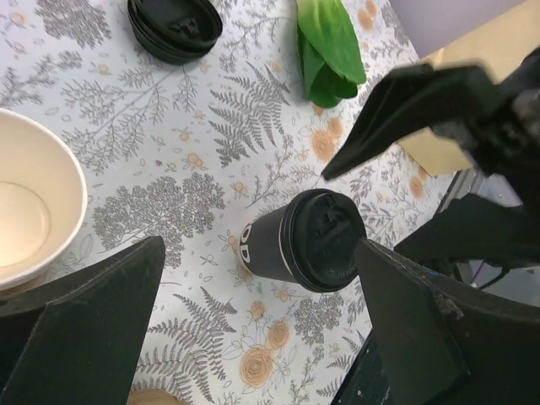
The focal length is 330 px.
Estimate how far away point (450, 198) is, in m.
0.641
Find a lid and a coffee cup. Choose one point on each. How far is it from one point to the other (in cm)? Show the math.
Lid: at (329, 229), depth ≈ 27.0 cm
Coffee cup: at (302, 244), depth ≈ 26.1 cm
Gap across the image ≈ 2.5 cm
Depth gap = 27.0 − 26.1 = 0.9 cm
Distance = √(gap across the image² + depth gap²) = √(2.5² + 0.9²) = 2.7 cm
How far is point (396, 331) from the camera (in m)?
0.107
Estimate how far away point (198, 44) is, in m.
0.324
